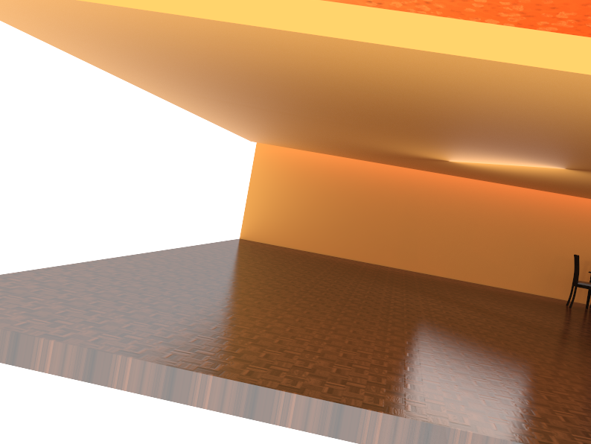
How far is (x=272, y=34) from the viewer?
3.31 metres

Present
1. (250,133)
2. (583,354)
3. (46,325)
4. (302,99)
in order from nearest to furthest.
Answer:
(46,325) → (302,99) → (583,354) → (250,133)

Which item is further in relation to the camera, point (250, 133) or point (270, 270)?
point (250, 133)

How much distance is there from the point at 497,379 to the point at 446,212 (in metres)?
7.24

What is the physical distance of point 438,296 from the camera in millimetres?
8262

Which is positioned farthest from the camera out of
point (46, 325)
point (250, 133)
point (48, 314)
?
point (250, 133)

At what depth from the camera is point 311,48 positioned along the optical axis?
3.45 metres

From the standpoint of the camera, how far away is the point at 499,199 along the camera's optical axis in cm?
1113

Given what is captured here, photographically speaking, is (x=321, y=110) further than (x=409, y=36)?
Yes

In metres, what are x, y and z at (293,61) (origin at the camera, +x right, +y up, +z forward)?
(-0.01, 0.95, 3.88)

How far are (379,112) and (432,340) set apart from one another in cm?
186

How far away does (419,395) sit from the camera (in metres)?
3.53

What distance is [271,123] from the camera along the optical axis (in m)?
7.68

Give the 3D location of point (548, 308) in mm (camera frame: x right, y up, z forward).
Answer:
(3568, -1214, 9245)

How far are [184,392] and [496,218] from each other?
29.0 feet

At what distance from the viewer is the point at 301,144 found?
9930 mm

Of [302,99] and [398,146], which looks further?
[398,146]

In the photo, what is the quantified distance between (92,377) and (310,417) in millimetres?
1110

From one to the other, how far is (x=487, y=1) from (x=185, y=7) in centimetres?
732

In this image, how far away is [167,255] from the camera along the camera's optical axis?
7614 mm

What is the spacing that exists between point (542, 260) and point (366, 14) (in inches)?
352

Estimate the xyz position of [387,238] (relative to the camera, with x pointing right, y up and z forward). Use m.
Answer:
(1.60, -0.28, 11.43)

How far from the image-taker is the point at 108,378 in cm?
334
